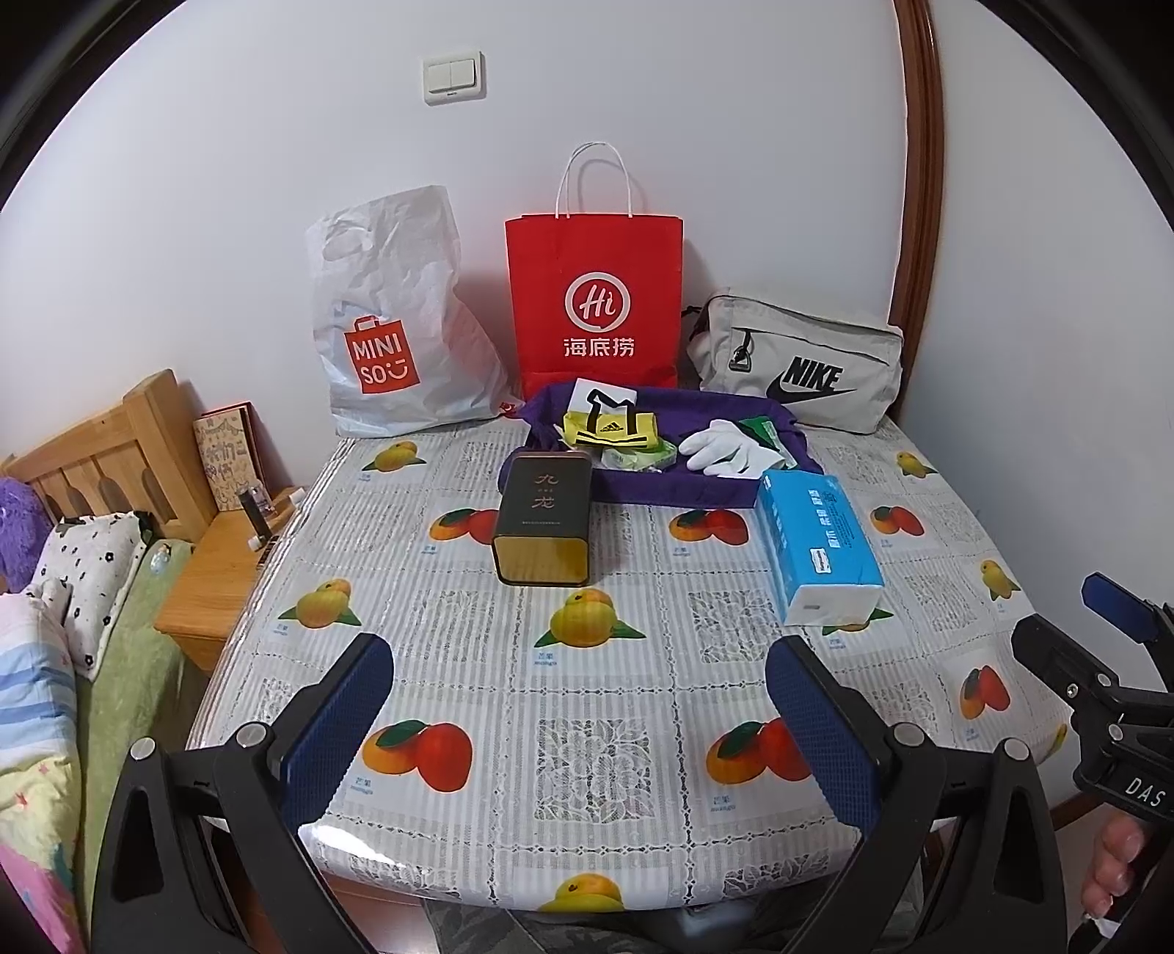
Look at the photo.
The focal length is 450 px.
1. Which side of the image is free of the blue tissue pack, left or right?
left
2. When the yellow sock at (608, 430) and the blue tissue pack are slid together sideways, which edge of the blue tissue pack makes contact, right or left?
left
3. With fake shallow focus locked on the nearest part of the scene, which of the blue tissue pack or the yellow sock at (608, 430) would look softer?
the yellow sock
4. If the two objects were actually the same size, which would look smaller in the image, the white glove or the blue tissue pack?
the white glove
